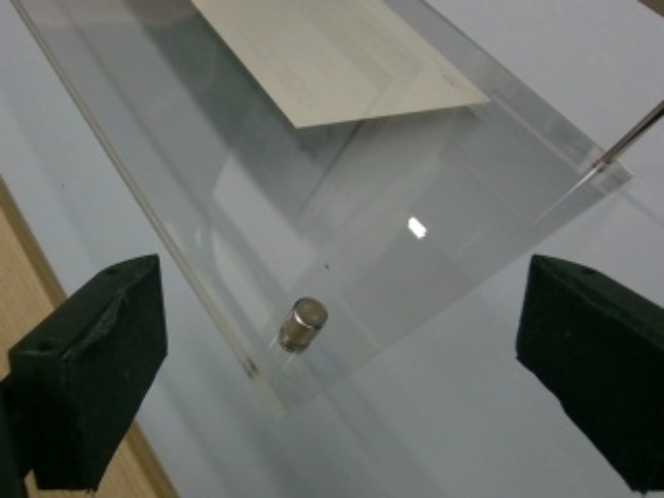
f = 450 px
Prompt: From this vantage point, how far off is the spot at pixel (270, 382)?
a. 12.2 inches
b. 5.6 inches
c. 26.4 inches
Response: b

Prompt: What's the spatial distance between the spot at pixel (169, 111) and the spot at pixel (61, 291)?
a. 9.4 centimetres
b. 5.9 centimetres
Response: a

